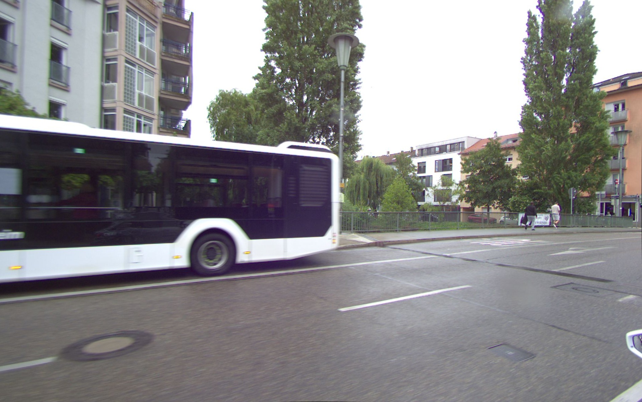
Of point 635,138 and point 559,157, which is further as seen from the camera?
point 635,138

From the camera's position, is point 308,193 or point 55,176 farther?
point 308,193

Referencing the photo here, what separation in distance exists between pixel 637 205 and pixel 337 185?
4787 cm

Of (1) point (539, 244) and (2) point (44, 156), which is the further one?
(1) point (539, 244)

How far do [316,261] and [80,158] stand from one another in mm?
6077

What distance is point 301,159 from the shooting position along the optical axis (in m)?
8.41

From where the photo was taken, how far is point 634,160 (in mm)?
39608

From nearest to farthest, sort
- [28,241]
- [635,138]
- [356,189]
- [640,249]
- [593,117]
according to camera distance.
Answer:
1. [28,241]
2. [640,249]
3. [593,117]
4. [635,138]
5. [356,189]

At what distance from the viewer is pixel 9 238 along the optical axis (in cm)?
550

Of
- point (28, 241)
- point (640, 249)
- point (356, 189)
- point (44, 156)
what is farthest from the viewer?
point (356, 189)

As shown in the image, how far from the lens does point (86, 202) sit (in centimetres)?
722

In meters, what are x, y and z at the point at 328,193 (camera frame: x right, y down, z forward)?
(0.13, -0.25, 8.77)

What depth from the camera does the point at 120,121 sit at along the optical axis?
18.3 meters

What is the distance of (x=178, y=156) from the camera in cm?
699

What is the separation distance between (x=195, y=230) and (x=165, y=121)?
22280mm

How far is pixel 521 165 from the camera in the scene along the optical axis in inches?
1491

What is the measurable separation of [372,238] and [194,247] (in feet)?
24.9

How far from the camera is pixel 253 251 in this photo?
25.0 feet

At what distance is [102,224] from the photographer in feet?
20.3

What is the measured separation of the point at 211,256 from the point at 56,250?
2.68 meters

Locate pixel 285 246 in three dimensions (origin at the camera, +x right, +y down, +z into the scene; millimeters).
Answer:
(-930, 1006, 8069)

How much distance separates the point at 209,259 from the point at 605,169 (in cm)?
5245

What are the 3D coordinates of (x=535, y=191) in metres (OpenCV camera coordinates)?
(24.74, -1.40, 38.50)
